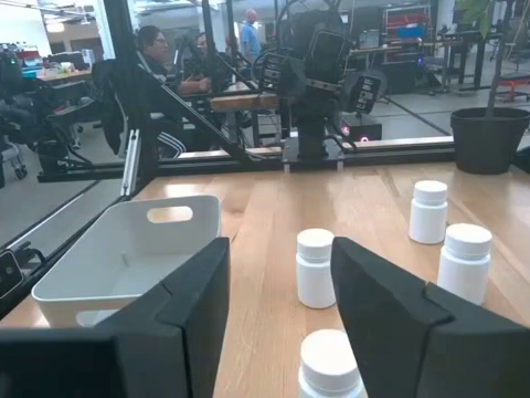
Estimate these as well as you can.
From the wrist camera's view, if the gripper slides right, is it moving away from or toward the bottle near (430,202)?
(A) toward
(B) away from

A

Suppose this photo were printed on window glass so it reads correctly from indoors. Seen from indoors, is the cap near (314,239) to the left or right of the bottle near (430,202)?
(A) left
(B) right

A

